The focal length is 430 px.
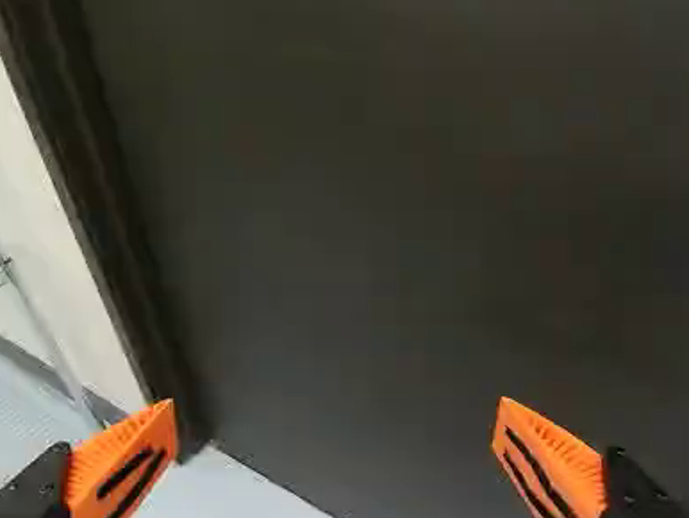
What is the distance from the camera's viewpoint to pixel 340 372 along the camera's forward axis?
602mm

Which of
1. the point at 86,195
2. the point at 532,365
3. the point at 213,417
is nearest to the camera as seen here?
the point at 532,365

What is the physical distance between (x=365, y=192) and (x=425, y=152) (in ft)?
0.246

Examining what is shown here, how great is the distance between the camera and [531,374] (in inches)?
17.79

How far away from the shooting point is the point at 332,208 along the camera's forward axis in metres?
0.479

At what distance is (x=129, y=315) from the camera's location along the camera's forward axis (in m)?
0.702

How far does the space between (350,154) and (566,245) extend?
0.216 metres

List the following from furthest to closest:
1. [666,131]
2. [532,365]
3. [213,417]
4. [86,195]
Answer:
[213,417] → [86,195] → [532,365] → [666,131]

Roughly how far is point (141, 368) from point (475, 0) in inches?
29.15

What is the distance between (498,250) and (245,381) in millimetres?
522

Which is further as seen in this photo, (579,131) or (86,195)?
(86,195)

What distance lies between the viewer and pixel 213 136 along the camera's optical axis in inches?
20.17

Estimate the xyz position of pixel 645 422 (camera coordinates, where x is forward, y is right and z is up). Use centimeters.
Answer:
(41.1, 29.6, -16.1)

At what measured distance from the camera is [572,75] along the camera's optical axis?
0.335m

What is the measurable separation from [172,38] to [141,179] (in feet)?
0.689

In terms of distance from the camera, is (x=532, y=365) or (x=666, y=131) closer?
(x=666, y=131)

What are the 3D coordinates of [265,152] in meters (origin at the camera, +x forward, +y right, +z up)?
(0.489, -0.089, 0.115)

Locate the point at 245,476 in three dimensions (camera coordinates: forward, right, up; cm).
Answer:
(94.4, -23.6, -51.6)

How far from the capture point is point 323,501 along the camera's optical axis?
0.851 meters

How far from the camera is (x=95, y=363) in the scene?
83.5 centimetres

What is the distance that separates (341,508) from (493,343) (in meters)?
0.588

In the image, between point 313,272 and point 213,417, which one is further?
point 213,417

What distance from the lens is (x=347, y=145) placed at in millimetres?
437
